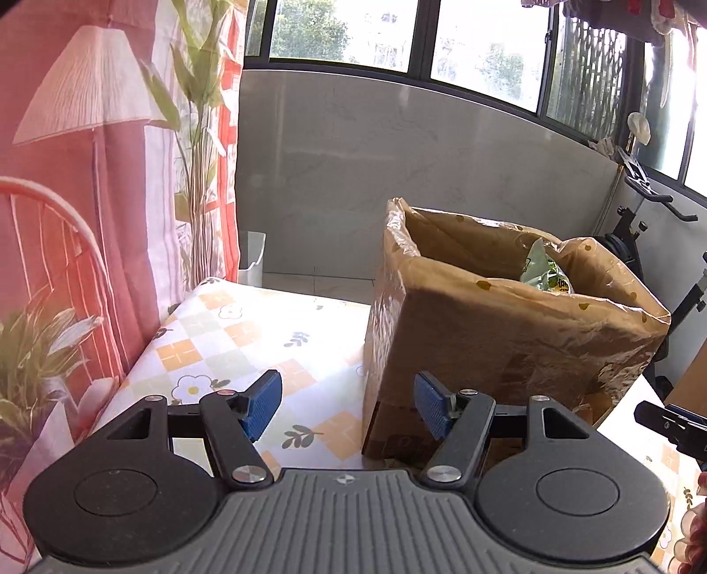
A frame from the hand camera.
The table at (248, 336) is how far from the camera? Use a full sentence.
The z-distance from the camera to the table at (248, 336) is 47.5cm.
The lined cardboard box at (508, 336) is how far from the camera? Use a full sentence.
The z-distance from the camera to the lined cardboard box at (508, 336) is 22.5cm.
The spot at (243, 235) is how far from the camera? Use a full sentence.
The z-distance from the camera to the spot at (243, 235) is 116.5cm.
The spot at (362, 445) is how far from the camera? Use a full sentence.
The z-distance from the camera to the spot at (362, 445) is 32.6cm.
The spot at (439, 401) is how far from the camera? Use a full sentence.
The z-distance from the camera to the spot at (439, 401) is 10.9cm.
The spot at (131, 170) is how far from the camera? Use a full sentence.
The z-distance from the camera to the spot at (131, 170) is 34.0cm.
